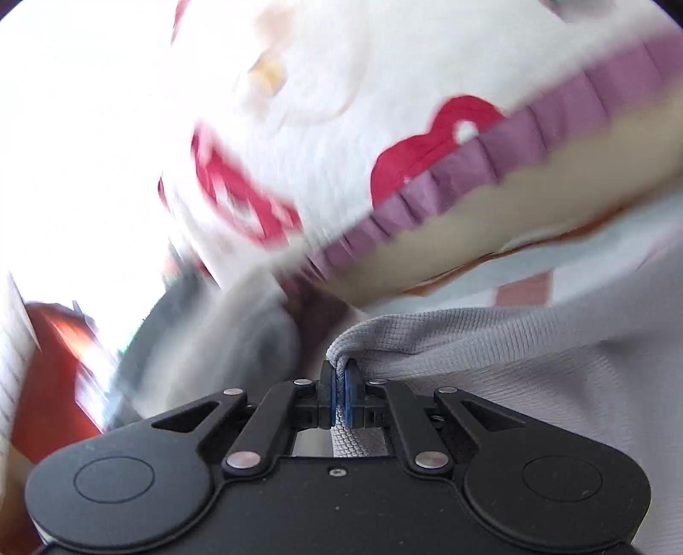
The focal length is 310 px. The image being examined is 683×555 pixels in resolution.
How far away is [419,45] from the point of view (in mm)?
196

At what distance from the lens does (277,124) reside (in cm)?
35.7

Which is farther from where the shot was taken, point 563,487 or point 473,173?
point 473,173

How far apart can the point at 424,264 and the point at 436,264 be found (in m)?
0.016

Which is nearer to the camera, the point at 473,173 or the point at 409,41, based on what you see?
the point at 409,41

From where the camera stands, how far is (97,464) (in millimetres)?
45

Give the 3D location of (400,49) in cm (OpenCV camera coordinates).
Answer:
(5.5, -20.8, 20.8)

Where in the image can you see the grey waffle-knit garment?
(534, 363)

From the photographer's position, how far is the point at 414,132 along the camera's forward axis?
0.267 metres

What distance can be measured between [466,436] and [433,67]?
0.267 metres

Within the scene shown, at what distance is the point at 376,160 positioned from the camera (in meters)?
0.318

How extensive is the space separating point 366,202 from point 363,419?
0.315 meters

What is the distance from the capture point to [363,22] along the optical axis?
20.3 cm

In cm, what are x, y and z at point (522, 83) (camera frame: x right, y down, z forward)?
(14.2, -16.0, 17.2)

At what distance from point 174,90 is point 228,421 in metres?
0.576

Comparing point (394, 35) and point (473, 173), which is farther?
point (473, 173)

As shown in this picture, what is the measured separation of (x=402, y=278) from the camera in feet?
1.190

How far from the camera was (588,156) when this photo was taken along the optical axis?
6.96 inches
